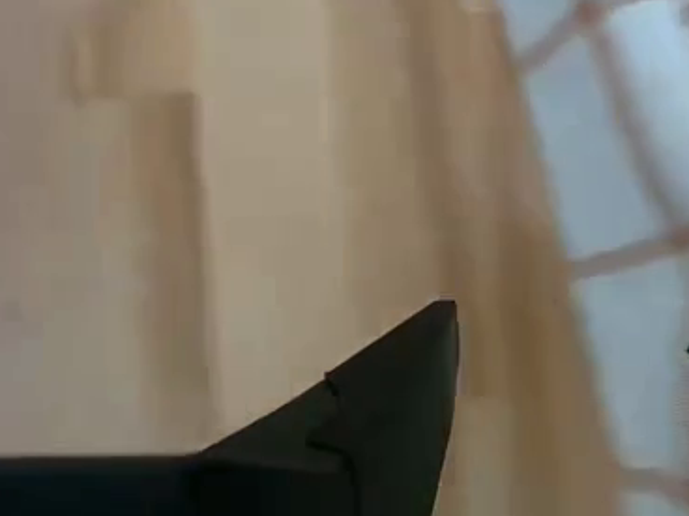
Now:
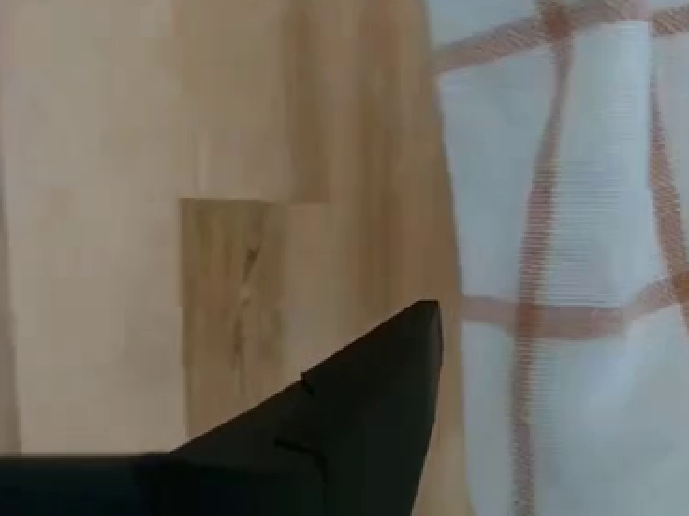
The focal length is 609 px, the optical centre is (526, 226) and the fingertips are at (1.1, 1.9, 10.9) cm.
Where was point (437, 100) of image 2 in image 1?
[579, 301]
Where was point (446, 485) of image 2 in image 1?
out of view
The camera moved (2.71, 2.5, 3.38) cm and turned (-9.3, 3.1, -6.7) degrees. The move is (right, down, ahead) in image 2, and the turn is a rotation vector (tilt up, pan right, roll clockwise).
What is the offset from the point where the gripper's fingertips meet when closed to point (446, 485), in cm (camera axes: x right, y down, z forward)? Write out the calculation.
In image 1: out of view, so can't triangulate
Depth by eye: about 17.9 cm
Right of the camera = (x - centre x) * depth / focal length = (446 - 526) * 17.9 / 609 = -2.4 cm
Down from the camera = (y - centre y) * depth / focal length = (485 - 226) * 17.9 / 609 = 7.6 cm
Offset = (right, down, depth) - fingertips = (-2.4, 7.6, 17.9) - (1.1, 1.9, 10.9) = (-3.5, 5.7, 7.0) cm
Between the fingers? no
